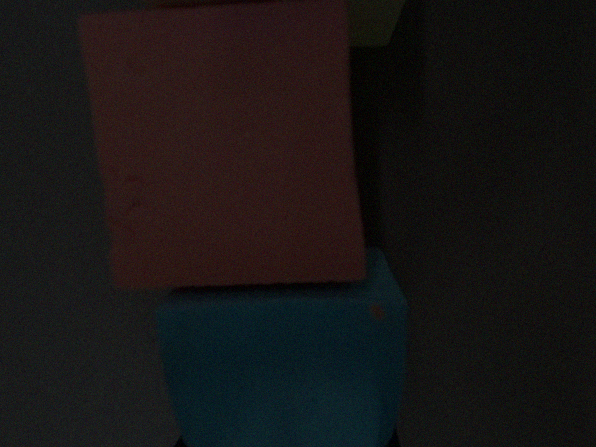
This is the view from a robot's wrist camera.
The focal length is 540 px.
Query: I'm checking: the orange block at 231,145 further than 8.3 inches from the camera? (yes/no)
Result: No
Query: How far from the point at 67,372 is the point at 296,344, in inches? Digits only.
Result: 4.3
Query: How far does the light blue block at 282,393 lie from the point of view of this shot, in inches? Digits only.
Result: 4.9
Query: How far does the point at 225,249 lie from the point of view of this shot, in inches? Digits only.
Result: 4.9
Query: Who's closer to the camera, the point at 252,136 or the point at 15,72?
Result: point at 252,136
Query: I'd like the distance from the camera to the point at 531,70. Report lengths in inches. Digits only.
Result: 7.5
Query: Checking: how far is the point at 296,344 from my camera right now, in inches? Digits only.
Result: 4.8
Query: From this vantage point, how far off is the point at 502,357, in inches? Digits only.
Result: 8.0
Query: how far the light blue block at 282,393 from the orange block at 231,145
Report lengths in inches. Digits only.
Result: 2.3
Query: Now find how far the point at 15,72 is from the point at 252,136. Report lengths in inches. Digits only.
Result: 3.9
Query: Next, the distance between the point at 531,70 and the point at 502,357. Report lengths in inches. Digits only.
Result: 4.2
